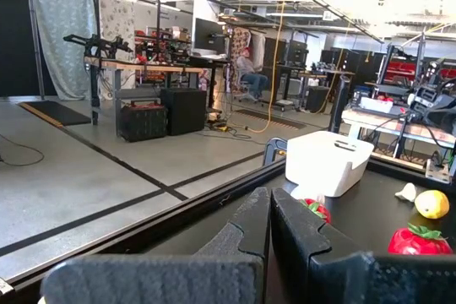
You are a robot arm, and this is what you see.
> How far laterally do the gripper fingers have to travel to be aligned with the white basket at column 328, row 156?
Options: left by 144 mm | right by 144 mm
right by 144 mm
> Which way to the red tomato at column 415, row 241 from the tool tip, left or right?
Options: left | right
right
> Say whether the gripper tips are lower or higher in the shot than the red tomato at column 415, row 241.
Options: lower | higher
higher
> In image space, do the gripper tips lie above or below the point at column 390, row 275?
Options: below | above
above
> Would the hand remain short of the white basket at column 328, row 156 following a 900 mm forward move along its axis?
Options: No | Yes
No
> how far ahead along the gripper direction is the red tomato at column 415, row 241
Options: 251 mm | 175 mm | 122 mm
175 mm
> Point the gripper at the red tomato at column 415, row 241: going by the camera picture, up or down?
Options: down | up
down
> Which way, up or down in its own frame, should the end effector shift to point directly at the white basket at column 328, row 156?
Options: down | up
down
